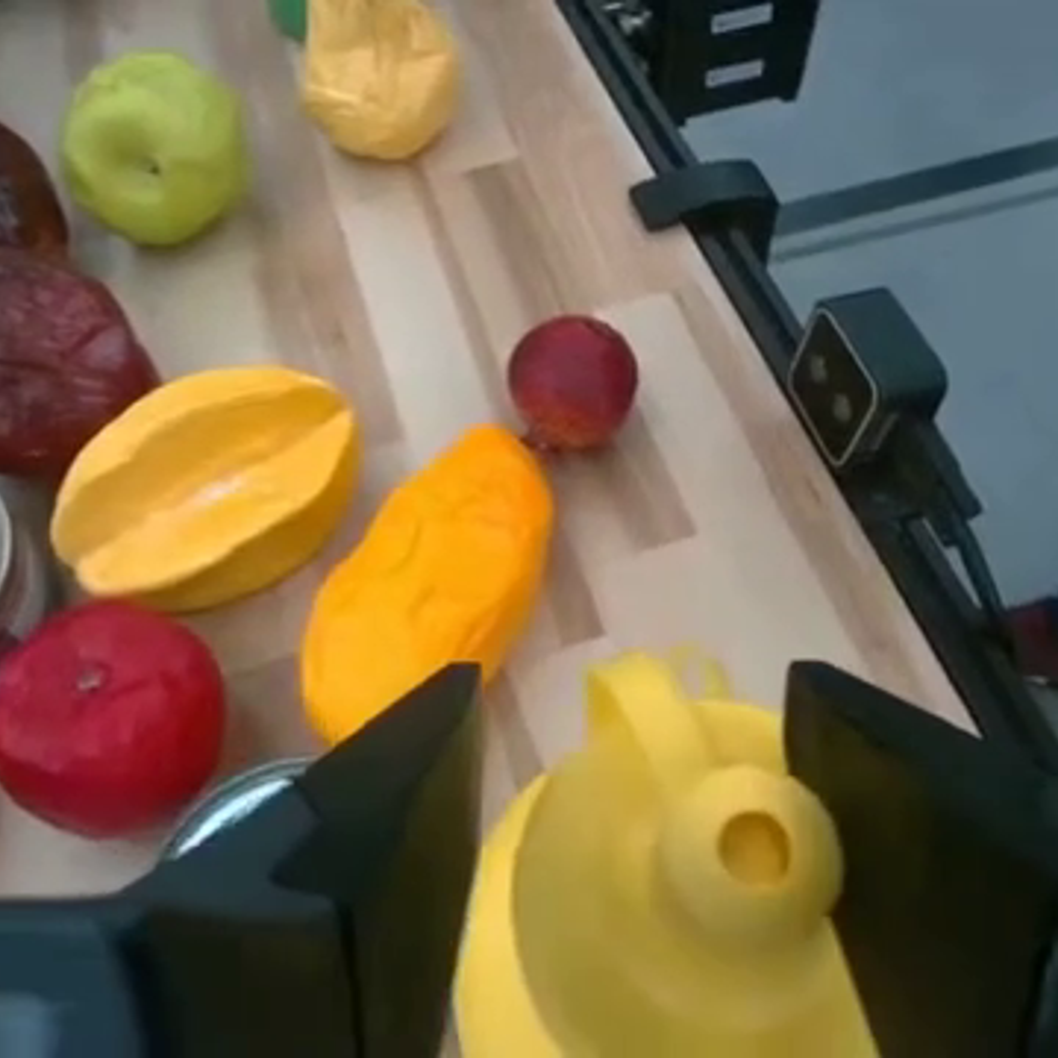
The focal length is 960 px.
**Question:** How long is the orange mango in actual size? No need to be exact.
**Answer:** around 0.11 meters

**Question:** How wide should I open the fingers to get around the orange mango? No need to be exact.
**Answer:** around 0.06 meters

**Question:** Which has more distance from the camera: the orange mango or the upright yellow bottle?
**Answer:** the orange mango

